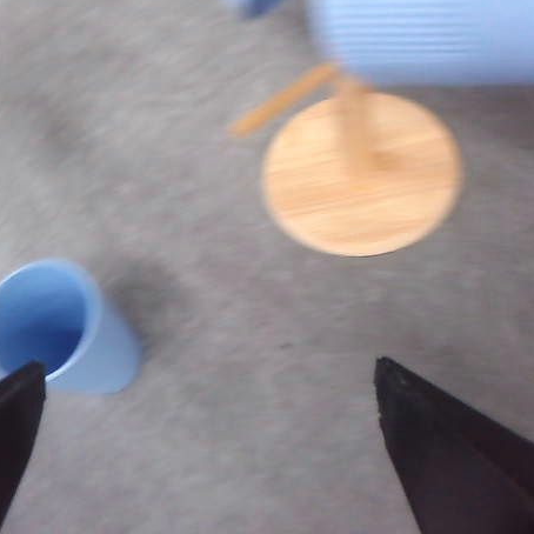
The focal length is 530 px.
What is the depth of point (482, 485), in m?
0.083
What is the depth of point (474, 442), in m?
0.086
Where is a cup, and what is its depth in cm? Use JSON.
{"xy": [48, 315], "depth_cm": 38.2}
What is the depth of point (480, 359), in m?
0.357
